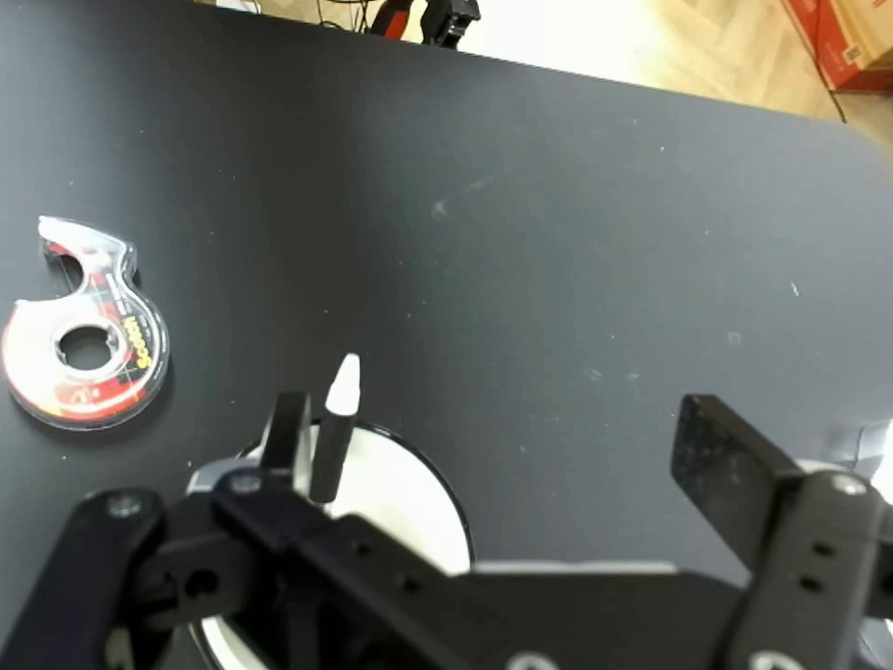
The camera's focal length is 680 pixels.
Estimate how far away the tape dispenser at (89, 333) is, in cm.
29.5
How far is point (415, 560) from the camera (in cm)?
8.9
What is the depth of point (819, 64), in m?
2.06
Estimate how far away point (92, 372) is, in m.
0.28
